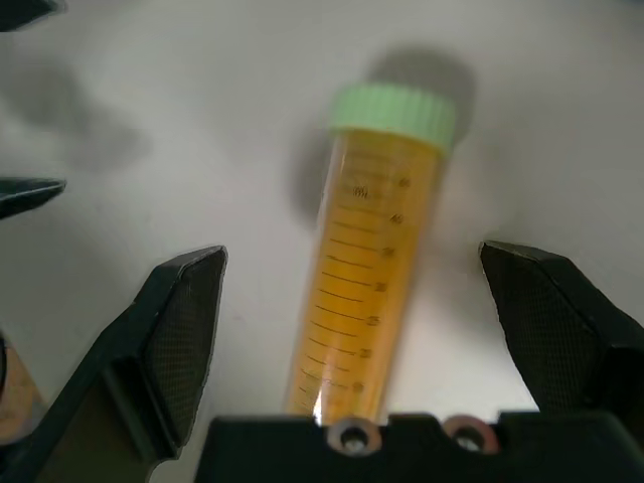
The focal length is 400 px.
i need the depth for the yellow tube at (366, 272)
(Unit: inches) I'd estimate 4.1 in.
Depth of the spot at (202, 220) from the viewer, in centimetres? Roughly 15.7 cm.
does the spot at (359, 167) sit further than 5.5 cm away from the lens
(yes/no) yes
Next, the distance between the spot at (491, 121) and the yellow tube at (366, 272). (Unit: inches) Best guess: 2.2 in.
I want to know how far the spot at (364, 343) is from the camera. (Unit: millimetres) Close to 106 mm.
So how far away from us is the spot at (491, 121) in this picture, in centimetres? Its depth is about 11.1 cm.
